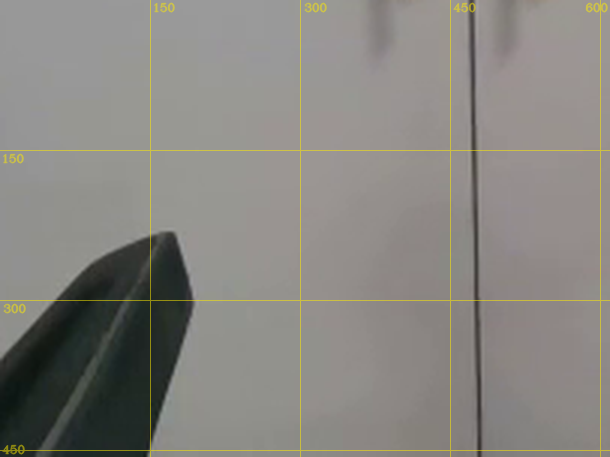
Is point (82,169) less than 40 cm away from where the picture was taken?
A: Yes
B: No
B: No
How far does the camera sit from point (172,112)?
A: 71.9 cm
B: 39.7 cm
A: 71.9 cm
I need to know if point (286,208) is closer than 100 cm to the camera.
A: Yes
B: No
A: Yes
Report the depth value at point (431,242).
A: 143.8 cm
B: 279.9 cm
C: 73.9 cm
C: 73.9 cm
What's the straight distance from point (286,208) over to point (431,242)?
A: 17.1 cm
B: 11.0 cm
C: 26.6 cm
B: 11.0 cm
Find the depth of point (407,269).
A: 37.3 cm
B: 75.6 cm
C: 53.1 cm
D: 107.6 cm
B: 75.6 cm
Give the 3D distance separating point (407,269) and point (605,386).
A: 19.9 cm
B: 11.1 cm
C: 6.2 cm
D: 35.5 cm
A: 19.9 cm
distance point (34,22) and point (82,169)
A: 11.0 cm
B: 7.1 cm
A: 11.0 cm
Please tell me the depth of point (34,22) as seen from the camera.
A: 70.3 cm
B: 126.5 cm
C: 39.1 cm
A: 70.3 cm
